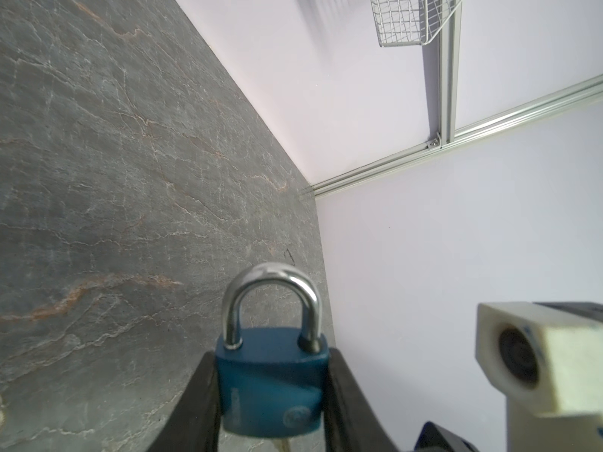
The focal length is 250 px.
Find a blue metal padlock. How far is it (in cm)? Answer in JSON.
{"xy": [272, 368], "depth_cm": 7.7}
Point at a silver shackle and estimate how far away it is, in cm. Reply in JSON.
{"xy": [270, 272], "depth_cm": 7.5}
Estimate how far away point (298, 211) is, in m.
0.65
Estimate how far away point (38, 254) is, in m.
0.17
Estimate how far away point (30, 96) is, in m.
0.19
